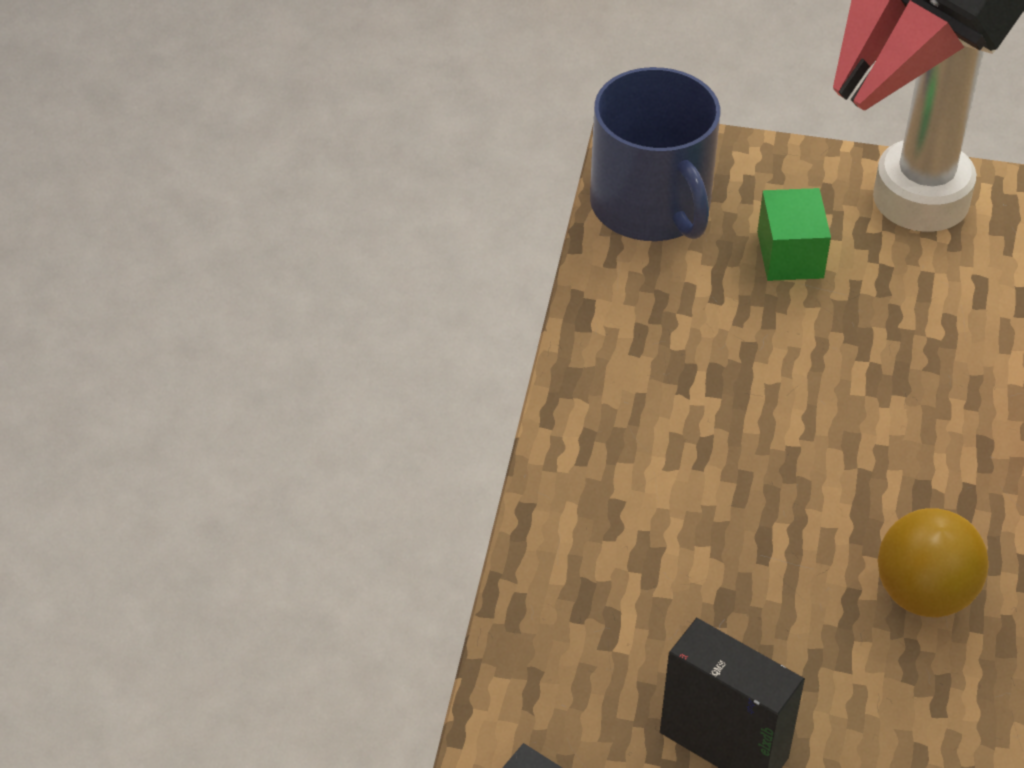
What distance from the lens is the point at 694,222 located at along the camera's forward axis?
1465mm

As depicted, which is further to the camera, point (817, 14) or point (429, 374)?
point (817, 14)

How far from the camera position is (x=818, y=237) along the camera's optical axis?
1462 millimetres

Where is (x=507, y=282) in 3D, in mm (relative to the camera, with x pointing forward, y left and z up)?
(2527, 5, 122)

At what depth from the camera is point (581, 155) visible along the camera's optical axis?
2677 millimetres

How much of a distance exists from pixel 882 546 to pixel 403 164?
1477 mm

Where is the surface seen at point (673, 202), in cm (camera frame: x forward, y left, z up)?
(149.0, -11.5, 12.9)

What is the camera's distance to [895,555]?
49.85 inches

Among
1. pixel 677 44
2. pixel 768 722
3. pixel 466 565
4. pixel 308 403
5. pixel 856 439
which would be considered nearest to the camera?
pixel 768 722

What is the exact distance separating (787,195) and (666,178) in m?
0.090

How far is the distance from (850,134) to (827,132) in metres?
0.030

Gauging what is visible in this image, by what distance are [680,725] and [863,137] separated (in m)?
1.610

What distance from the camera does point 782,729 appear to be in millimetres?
1179

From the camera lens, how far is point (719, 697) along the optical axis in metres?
1.176

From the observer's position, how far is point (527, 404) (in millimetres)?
1412

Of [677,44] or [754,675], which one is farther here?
[677,44]

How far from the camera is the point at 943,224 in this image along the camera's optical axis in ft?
4.975
